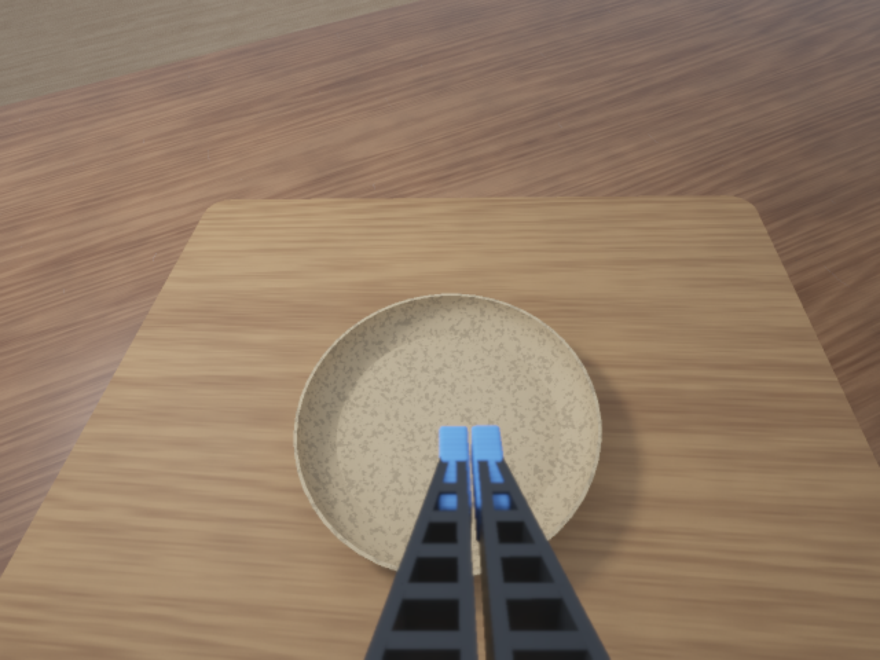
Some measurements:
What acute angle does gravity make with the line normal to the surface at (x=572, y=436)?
33°.
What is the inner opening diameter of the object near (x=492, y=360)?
151 millimetres.
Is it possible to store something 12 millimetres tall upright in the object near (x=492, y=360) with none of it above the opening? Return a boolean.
True
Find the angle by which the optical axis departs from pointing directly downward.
37°.
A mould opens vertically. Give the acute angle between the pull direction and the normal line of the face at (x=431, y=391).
0°.
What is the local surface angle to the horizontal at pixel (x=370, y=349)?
35°.
